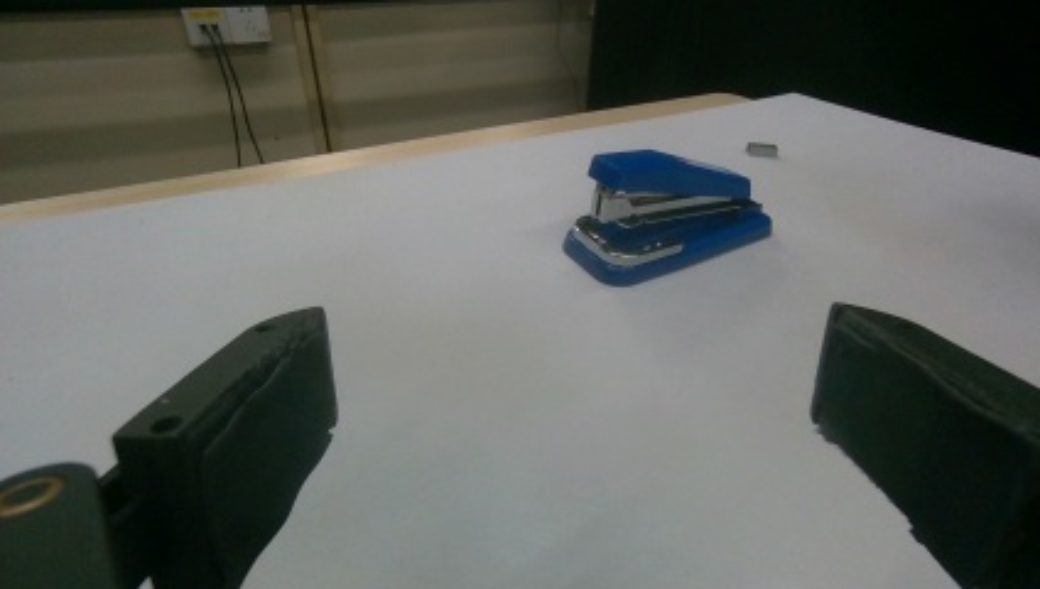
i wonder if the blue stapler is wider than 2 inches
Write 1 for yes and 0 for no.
1
